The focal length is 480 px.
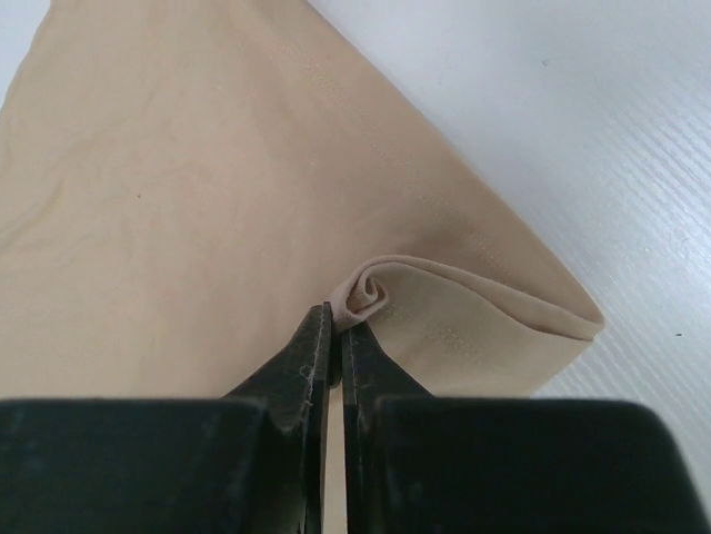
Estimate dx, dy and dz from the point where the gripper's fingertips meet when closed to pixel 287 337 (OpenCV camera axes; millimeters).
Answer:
(-30, 20, 106)

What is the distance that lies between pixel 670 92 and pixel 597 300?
0.08 m

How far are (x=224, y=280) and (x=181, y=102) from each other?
4.10 inches

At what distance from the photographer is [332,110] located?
233 millimetres

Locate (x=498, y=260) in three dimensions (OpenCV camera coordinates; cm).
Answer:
(6.1, -0.3, 20.7)

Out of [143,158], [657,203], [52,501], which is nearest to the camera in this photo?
[52,501]

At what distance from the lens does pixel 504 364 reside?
0.660 ft

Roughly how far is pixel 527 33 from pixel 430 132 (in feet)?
0.18

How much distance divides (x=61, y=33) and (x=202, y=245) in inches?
6.95

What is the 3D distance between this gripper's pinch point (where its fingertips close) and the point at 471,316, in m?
0.07

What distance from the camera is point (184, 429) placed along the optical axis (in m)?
0.03

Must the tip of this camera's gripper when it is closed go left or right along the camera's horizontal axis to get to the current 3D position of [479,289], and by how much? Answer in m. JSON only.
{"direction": "right", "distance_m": 0.057}

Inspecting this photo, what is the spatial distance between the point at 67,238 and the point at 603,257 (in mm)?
321

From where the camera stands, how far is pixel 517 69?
0.20 meters

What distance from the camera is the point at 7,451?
0.103 ft

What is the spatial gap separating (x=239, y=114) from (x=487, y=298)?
16.1 cm

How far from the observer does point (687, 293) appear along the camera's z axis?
18.2 cm

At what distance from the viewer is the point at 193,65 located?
26.5 centimetres

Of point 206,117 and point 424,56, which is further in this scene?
point 206,117

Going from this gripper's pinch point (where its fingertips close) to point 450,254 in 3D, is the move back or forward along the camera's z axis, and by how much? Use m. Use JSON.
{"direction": "forward", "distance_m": 0.066}

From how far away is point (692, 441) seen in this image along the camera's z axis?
0.18 metres

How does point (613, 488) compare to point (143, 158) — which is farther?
point (143, 158)

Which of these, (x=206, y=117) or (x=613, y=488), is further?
(x=206, y=117)

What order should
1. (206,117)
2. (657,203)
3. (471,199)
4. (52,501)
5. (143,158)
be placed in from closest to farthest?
1. (52,501)
2. (657,203)
3. (471,199)
4. (206,117)
5. (143,158)

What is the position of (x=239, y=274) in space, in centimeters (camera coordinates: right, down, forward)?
(-6.4, 0.4, 26.4)

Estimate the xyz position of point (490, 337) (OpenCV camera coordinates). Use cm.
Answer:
(5.5, 2.9, 19.9)

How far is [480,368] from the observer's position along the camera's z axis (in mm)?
204
